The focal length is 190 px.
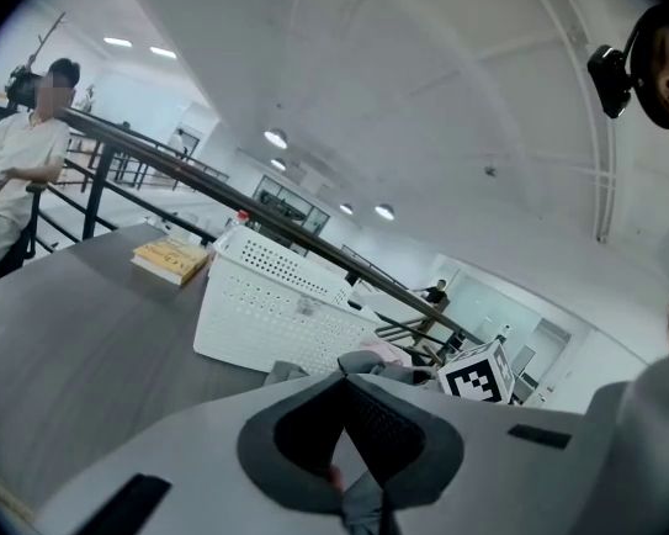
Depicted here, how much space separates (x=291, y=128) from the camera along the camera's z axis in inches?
172.01

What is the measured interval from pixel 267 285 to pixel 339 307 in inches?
5.17

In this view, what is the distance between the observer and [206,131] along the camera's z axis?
12.096ft

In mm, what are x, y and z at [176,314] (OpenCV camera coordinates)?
(-348, 97, 335)

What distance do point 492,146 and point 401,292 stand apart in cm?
301.1

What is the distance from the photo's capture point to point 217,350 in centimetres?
29.8

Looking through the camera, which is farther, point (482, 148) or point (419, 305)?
point (482, 148)

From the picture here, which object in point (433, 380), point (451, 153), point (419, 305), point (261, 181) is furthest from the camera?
point (261, 181)

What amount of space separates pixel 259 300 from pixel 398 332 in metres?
3.507

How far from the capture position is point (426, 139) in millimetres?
2867

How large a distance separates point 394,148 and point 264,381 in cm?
448.5

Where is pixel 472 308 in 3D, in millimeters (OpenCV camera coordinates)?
(3679, 1052, 4188)

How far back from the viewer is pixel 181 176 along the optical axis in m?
0.621

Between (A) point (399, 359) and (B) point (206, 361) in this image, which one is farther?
(A) point (399, 359)

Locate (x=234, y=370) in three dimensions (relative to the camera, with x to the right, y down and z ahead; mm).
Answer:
(-198, 198, 311)

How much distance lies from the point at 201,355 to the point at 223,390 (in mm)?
84

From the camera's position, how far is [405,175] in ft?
13.287

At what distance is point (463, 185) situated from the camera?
310.5 cm

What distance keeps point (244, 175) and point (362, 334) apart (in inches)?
277.97

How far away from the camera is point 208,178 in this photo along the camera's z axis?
668mm

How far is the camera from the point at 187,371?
24.6 cm

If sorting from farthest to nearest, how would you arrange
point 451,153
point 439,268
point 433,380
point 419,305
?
point 439,268 → point 451,153 → point 419,305 → point 433,380

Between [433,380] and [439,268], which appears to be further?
[439,268]
